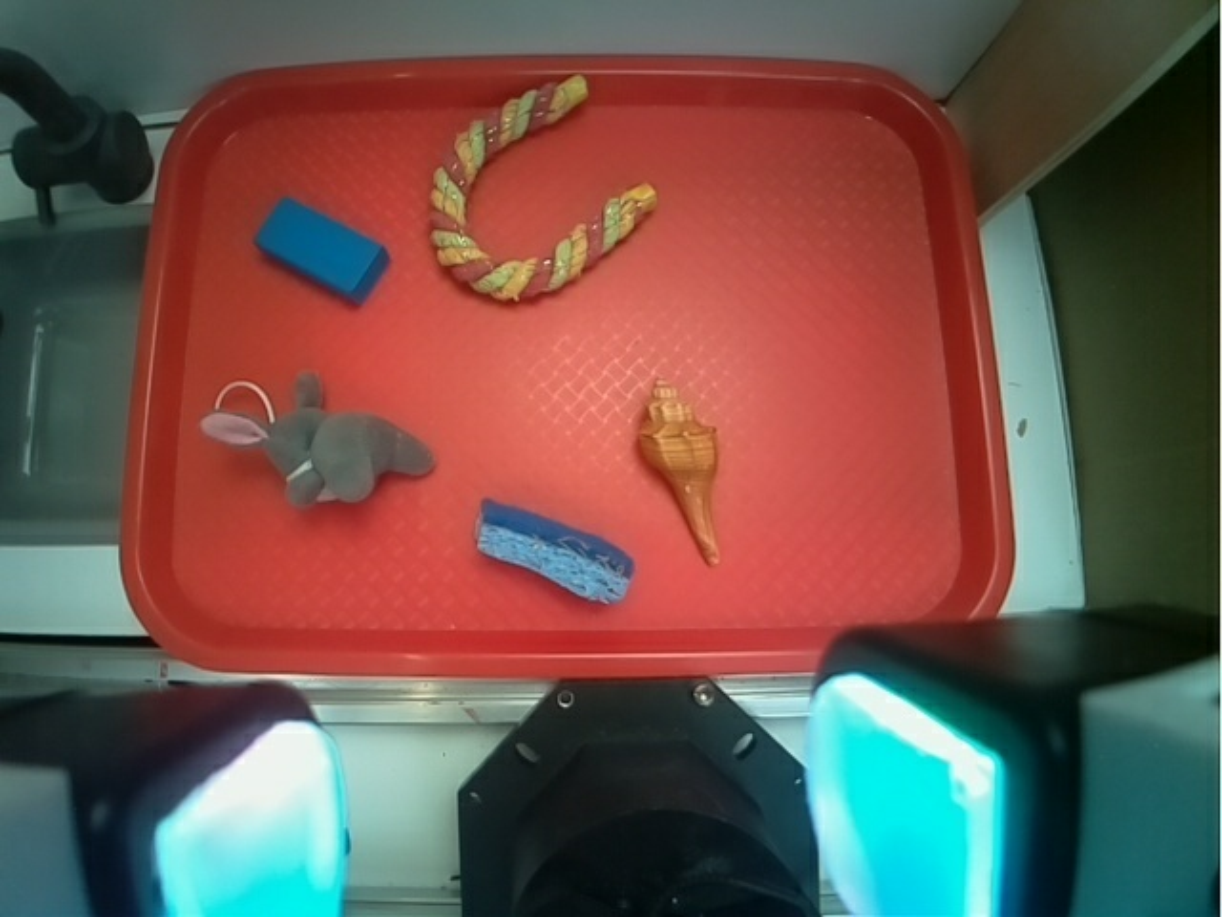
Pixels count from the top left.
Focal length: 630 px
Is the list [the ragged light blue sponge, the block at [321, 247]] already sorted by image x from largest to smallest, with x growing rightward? yes
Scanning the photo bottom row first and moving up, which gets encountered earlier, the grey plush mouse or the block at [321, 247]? the grey plush mouse
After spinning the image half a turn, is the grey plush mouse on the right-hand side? yes
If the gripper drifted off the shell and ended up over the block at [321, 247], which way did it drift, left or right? left
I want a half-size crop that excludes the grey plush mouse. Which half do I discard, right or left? left
